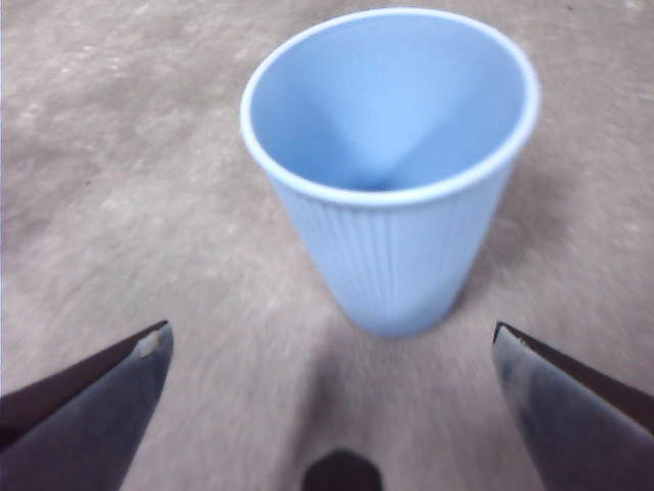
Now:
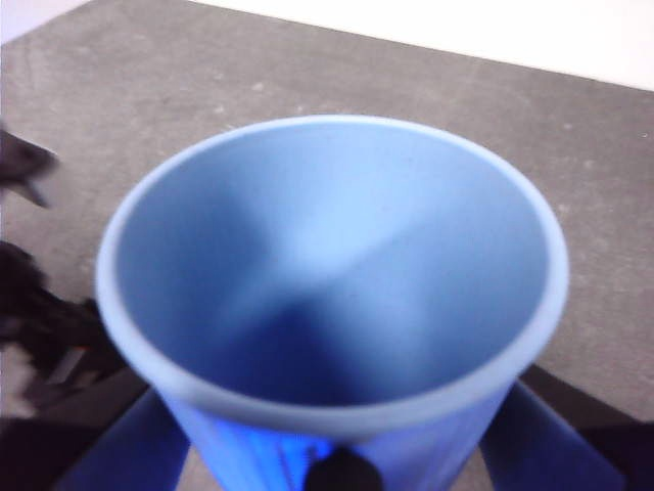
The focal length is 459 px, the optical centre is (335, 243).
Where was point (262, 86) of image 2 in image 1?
out of view
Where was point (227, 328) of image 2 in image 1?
moved
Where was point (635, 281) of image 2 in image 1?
out of view
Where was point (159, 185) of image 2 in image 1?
moved
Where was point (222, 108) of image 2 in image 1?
out of view
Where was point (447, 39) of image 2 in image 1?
out of view
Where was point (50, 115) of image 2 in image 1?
out of view
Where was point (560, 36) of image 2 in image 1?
out of view
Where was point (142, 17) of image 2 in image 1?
out of view
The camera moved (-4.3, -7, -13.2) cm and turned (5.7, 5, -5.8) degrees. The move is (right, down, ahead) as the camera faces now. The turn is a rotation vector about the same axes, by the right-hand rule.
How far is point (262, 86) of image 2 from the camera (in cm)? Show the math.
In image 1: out of view, so can't triangulate
Depth ≈ 62.8 cm
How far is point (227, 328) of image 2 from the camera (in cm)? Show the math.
In image 1: it moved, so can't triangulate
Depth ≈ 11.9 cm
